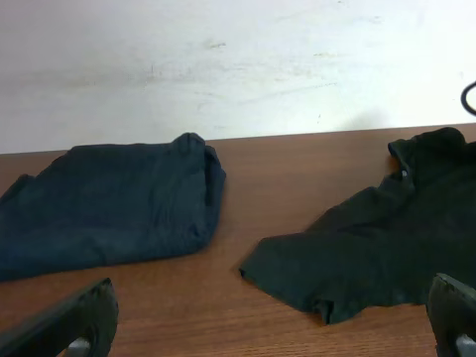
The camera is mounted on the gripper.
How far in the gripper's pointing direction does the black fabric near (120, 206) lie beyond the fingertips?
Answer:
24.7 centimeters in the pointing direction.
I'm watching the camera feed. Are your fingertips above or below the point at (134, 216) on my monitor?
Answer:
The fingertips appear below the point at (134, 216) in the image.
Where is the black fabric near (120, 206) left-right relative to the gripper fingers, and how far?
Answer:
For the black fabric near (120, 206): 17.7 centimeters to the left.
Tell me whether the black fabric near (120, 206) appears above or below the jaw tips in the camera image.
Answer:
In the camera image, the black fabric near (120, 206) is above the jaw tips.
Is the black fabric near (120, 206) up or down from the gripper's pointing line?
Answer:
In the gripper's frame, the vertical direction toward the black fabric near (120, 206) is down.
